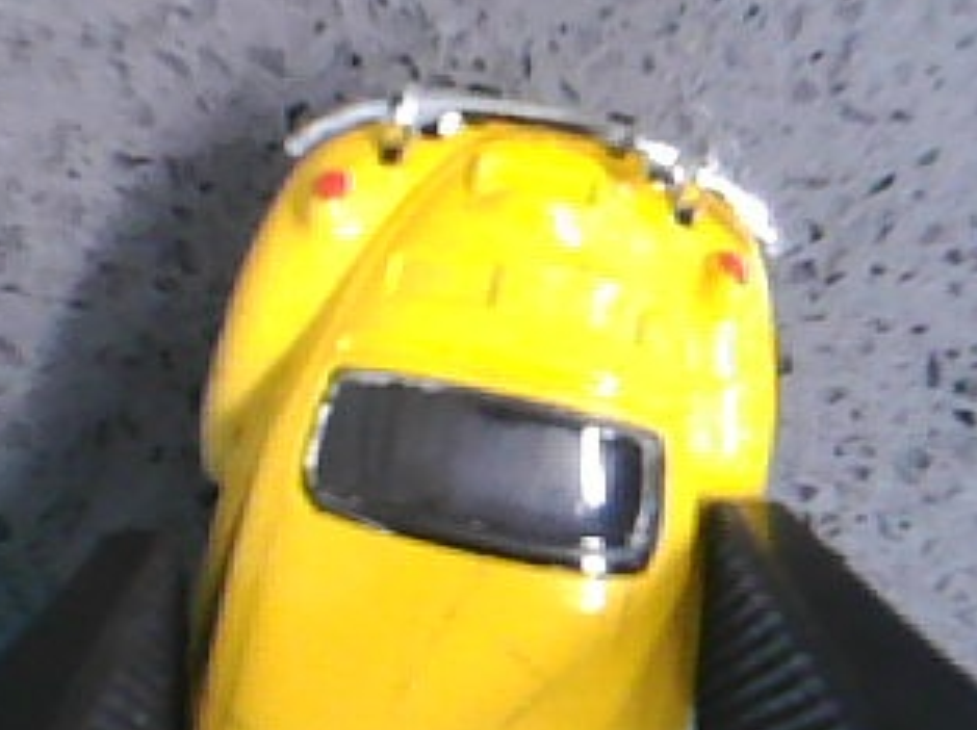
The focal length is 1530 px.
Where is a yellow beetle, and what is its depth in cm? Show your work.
Position in the image: (497, 366)
Edges: (206, 555), (694, 609)
Size in pixels = sqrt((694 - 206)^2 + (609 - 555)^2) = 491 px
True size ≈ 3.7 cm
Distance from the camera = focal length * true size / size in pixels = 1530 * 3.7 / 491 = 11.5 cm
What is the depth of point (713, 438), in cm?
11.8
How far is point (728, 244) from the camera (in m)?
0.123
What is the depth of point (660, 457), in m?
0.115
